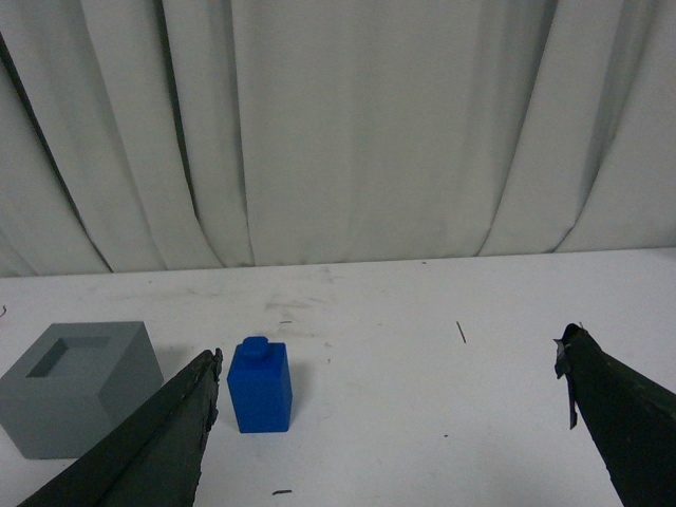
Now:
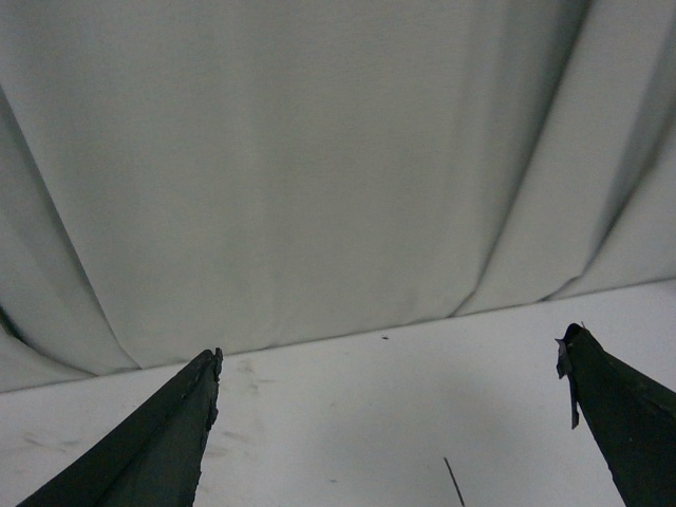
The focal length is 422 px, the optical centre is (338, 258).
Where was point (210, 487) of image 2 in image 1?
[300, 322]
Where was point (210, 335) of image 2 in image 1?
[305, 241]
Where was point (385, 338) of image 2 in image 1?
[423, 264]
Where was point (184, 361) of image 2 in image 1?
[284, 263]
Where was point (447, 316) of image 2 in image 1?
[471, 255]
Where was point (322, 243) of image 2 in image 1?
[385, 175]
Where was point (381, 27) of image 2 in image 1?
[427, 40]
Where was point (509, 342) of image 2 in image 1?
[516, 273]
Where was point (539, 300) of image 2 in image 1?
[543, 251]
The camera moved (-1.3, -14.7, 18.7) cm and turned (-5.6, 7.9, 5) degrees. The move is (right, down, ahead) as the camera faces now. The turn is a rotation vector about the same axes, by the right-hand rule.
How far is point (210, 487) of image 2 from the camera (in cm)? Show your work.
Match in image 1: (300, 322)
Lens distortion: small
Without the rotation = (300, 322) rotated by (5.6, -7.9, -5) degrees = (245, 287)
Shift in y = 287 − 487 = -200 px
Pixels from centre = 287 − 258 = 29 px
Depth = (focal length × move down − pixels from centre × move ahead) / shift = (422 × (-14.7) − 29 × 18.7) / (-200) = (-6203.4 − 542.3) / (-200) = -6745.7 / (-200) = 33.7 cm
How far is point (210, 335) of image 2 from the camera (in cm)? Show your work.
Match in image 1: (305, 241)
Lens distortion: small
Without the rotation = (305, 241) rotated by (5.6, -7.9, -5) degrees = (242, 204)
Shift in y = 204 − 335 = -131 px
Pixels from centre = 204 − 258 = -54 px
Depth = (focal length × move down − pixels from centre × move ahead) / shift = (422 × (-14.7) − (-54) × 18.7) / (-131) = (-6203.4 − (-1009.8)) / (-131) = -5193.6 / (-131) = 39.6 cm
